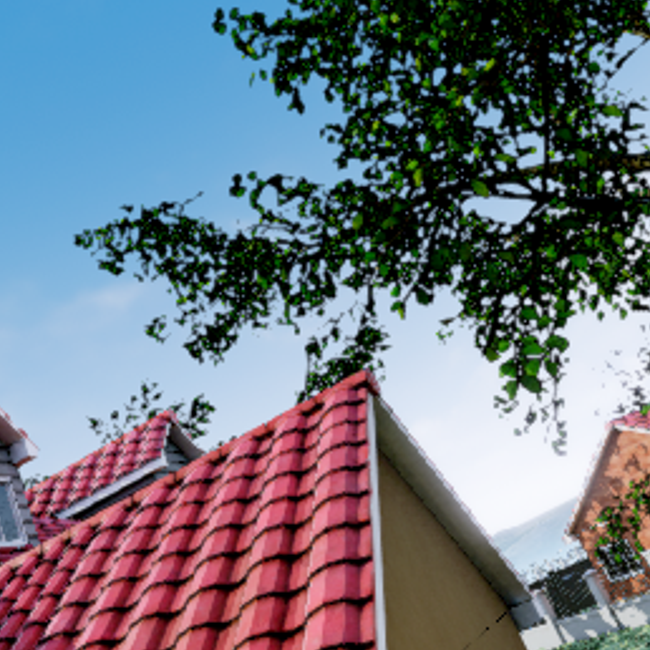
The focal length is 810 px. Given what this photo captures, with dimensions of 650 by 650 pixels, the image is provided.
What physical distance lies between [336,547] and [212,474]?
270cm

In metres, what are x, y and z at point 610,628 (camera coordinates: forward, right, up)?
(30.79, 10.43, -11.39)

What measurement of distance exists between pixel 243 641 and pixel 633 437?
29376 millimetres

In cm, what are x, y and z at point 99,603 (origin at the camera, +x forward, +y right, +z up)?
(660, -192, -237)

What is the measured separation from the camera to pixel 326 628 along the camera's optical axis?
470 centimetres

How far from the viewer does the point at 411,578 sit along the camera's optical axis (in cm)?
694

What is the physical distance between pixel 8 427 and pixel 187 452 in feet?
19.7

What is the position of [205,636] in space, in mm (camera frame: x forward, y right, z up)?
(5369, -834, -2129)

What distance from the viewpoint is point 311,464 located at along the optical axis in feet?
22.3

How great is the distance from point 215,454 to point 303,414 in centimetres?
104

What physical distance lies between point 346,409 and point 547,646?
3078cm

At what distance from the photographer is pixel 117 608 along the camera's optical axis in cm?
643

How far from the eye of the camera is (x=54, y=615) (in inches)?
274

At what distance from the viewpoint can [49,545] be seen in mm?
8554

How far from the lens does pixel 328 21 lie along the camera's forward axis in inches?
302

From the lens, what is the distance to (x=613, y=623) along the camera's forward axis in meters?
30.4

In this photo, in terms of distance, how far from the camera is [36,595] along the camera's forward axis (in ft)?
25.1

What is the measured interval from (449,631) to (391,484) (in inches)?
56.8
